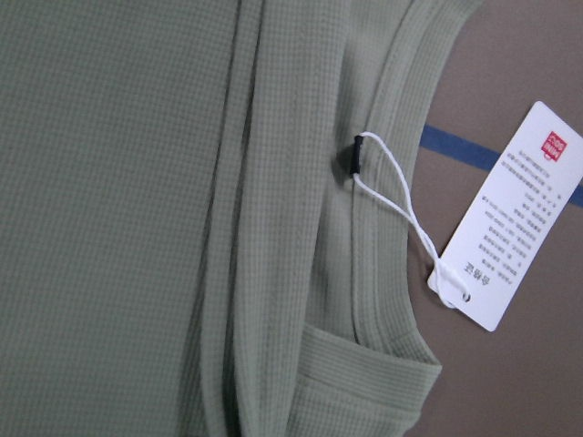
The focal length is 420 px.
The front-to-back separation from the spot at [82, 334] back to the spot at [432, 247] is 0.029 meters.
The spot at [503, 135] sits 0.187 meters from the camera.
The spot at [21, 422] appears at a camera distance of 0.138 meters.
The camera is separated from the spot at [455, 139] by 0.181 meters.
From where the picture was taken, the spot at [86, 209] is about 0.144 meters away.
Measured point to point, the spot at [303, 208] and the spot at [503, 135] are 0.099 meters apart.
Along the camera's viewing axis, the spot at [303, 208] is 0.160 meters out.
